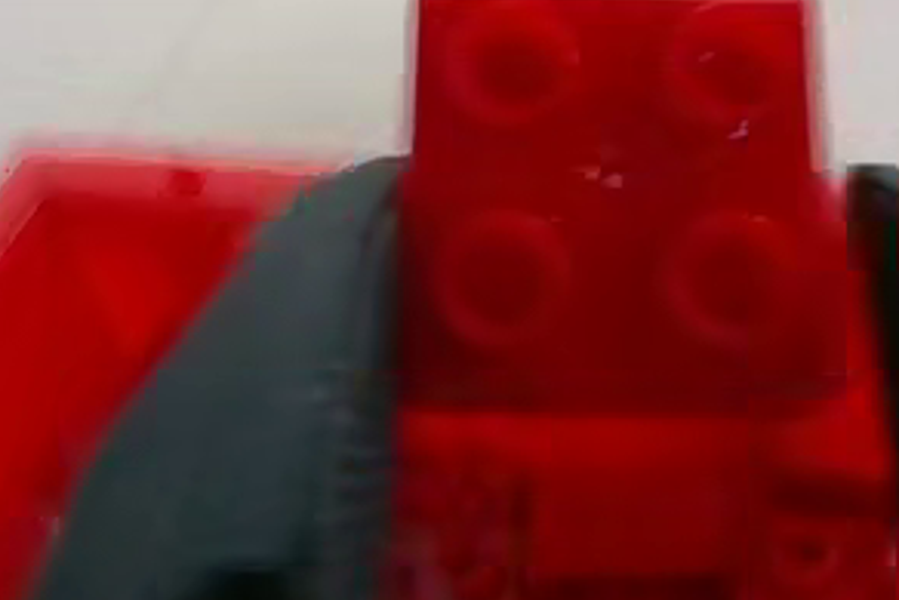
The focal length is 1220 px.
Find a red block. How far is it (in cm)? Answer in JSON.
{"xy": [623, 232], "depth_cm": 9.2}
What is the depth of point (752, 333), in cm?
9.0
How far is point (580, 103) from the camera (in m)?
0.096
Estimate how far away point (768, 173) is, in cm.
9.4
